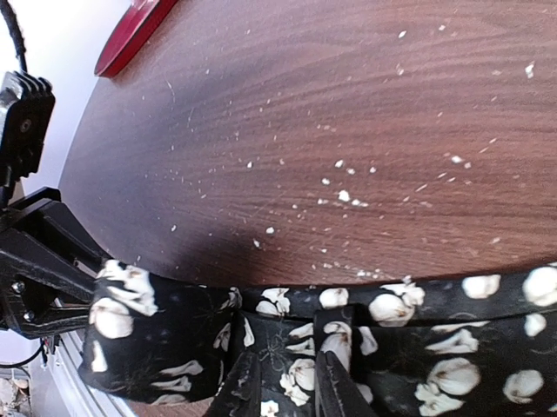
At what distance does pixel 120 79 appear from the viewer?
1.309 feet

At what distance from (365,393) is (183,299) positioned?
0.249 feet

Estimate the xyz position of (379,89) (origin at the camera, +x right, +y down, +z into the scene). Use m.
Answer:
(0.045, -0.056, 0.127)

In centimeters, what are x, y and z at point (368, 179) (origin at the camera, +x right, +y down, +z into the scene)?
(3.6, -1.2, 12.0)

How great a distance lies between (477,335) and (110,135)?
1.361 ft

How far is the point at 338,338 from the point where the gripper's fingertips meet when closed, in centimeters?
2.0

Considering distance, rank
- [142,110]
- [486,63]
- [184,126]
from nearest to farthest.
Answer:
[486,63], [184,126], [142,110]

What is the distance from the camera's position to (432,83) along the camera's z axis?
111 millimetres

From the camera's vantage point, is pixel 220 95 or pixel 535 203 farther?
pixel 220 95

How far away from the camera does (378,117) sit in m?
0.12

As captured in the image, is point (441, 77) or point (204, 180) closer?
point (441, 77)

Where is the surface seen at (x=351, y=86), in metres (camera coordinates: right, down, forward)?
(0.034, -0.060, 0.137)

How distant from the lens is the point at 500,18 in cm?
9.5

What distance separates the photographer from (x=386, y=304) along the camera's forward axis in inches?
3.79

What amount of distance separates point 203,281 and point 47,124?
124 mm

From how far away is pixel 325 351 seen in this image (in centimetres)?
9.1

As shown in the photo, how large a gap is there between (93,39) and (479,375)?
0.83 m

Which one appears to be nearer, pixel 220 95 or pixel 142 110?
pixel 220 95

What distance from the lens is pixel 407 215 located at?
106 millimetres

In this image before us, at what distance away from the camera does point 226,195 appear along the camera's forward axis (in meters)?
0.17

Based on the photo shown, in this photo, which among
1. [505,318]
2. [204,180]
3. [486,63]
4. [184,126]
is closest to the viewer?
[505,318]

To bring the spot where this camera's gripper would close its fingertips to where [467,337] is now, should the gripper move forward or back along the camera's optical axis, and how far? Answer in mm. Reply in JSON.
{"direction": "back", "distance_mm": 18}

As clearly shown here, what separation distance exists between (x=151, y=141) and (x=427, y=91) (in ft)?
0.75

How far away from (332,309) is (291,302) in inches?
0.82

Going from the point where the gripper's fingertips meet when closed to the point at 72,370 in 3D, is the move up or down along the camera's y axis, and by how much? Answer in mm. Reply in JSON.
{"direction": "down", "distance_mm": 148}

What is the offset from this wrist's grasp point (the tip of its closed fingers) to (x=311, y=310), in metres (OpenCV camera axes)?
(0.010, -0.014, 0.020)

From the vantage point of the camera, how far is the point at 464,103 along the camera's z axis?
101 millimetres
